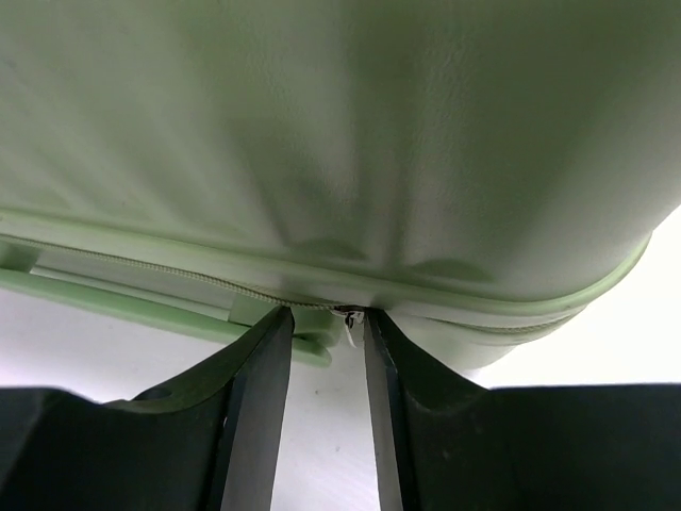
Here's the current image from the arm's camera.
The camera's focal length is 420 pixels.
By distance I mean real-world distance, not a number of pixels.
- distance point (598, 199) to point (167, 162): 3.8 inches
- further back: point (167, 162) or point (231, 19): point (167, 162)
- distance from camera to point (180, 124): 3.5 inches
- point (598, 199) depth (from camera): 3.2 inches
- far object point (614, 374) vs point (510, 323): point (614, 374)
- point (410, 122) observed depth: 3.0 inches
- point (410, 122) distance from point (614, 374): 8.9 inches
